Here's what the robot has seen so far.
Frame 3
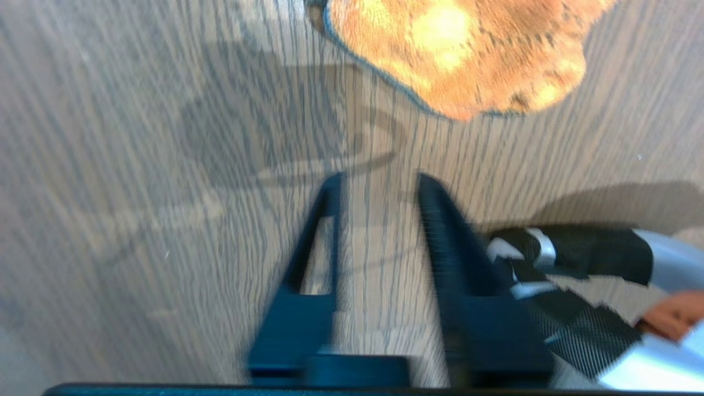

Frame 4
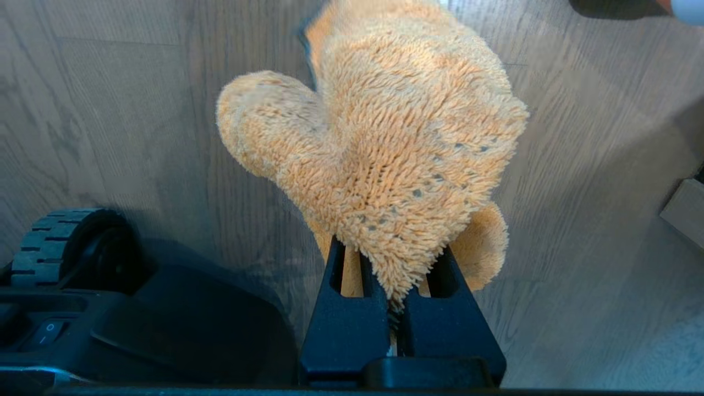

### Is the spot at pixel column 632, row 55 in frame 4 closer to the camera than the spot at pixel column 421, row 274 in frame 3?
No.

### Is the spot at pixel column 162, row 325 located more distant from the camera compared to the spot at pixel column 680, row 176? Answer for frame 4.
No.

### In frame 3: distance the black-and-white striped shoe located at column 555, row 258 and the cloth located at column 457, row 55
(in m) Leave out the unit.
0.169

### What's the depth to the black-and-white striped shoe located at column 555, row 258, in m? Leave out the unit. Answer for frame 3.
0.250

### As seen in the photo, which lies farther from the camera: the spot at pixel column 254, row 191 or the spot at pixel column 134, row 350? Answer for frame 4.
spot at pixel column 254, row 191

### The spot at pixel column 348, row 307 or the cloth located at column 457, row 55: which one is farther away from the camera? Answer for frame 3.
spot at pixel column 348, row 307

